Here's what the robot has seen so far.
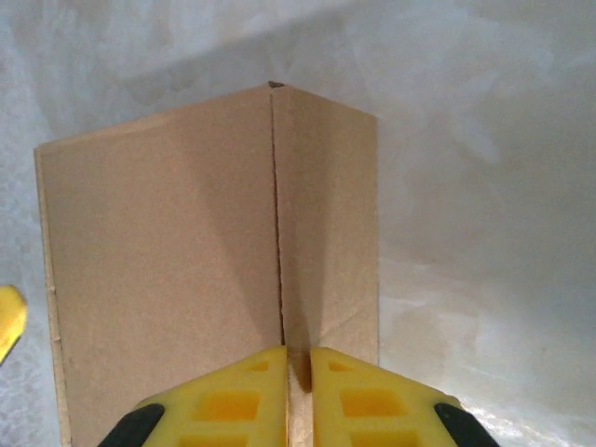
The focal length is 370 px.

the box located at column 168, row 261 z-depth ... 120 millimetres.
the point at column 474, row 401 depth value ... 115 millimetres.
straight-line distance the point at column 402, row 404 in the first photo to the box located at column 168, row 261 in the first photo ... 84 millimetres.
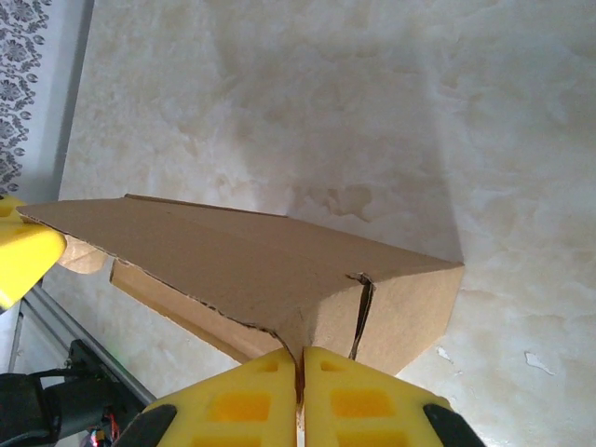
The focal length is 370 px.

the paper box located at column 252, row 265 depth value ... 119 millimetres.
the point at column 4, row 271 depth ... 161 millimetres.
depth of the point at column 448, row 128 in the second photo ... 250 millimetres.
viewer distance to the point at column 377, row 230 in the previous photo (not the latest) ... 128 millimetres.
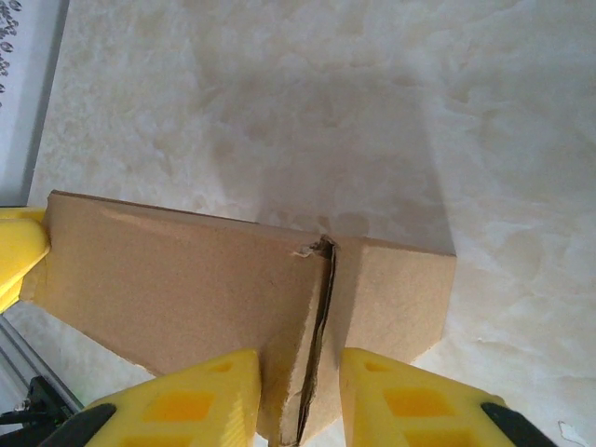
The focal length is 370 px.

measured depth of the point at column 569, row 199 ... 183 millimetres.
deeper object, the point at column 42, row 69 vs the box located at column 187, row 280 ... The point at column 42, row 69.
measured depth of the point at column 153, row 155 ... 378 millimetres.
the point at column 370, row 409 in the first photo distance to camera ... 72 millimetres.
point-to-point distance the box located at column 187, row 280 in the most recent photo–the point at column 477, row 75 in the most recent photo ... 200 millimetres.
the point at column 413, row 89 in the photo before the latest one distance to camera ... 265 millimetres.
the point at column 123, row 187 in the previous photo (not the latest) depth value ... 482 millimetres.
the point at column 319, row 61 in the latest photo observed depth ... 274 millimetres.
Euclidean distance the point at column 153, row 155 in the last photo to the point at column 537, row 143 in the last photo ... 335 millimetres.
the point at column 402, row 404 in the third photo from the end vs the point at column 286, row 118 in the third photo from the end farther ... The point at column 286, row 118 in the third photo from the end.
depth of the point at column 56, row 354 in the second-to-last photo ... 570 millimetres.
